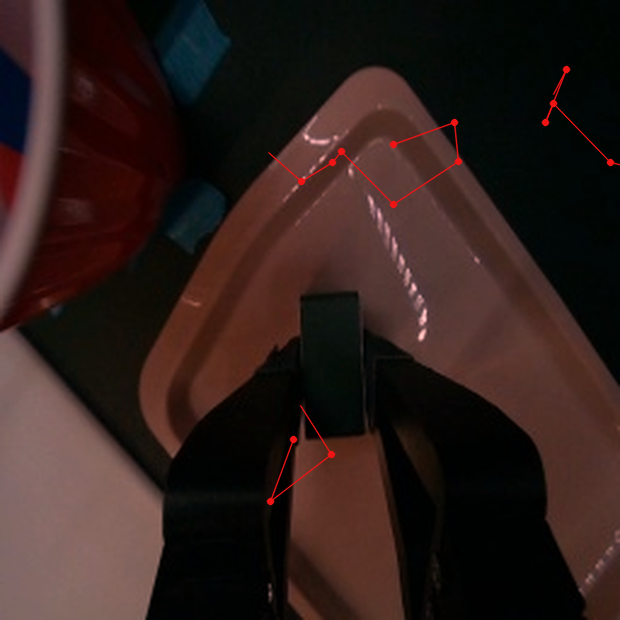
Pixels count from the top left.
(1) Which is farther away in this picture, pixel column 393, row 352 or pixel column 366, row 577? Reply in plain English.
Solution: Given pixel column 393, row 352 and pixel column 366, row 577, the farther one from the lens is pixel column 366, row 577.
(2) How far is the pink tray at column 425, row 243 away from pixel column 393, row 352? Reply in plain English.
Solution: A straight line from the pink tray at column 425, row 243 to pixel column 393, row 352 would be 0.058 m long.
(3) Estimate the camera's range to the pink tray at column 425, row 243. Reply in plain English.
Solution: The camera sees the pink tray at column 425, row 243 at a depth of 0.163 m.
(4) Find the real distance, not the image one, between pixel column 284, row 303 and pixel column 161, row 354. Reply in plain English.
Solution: The 3D distance between pixel column 284, row 303 and pixel column 161, row 354 comes to 0.055 m.
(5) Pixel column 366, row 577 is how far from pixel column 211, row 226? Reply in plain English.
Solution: In the real scene, pixel column 211, row 226 and pixel column 366, row 577 are separated by 0.141 m, point to point.
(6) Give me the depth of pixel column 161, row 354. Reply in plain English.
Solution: From where the picture was taken, pixel column 161, row 354 is about 0.161 m away.
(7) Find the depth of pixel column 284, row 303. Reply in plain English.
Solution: Pixel column 284, row 303 sits 0.166 m from the camera.
